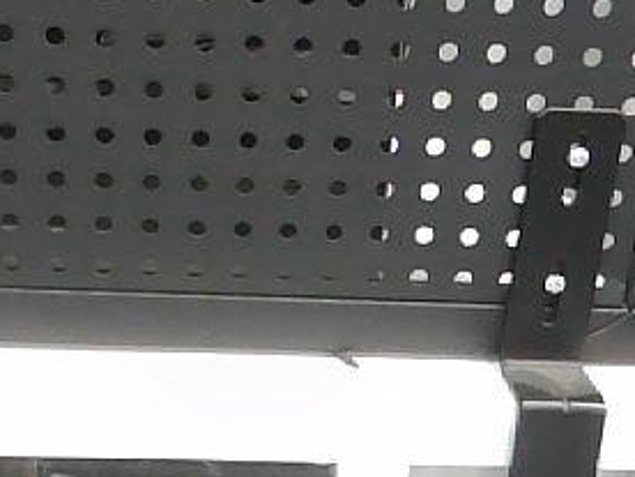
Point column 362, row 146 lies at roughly 39.2 centimeters from the camera.
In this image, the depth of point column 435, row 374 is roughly 41.7 centimeters.
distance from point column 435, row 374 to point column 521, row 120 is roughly 9.6 centimeters
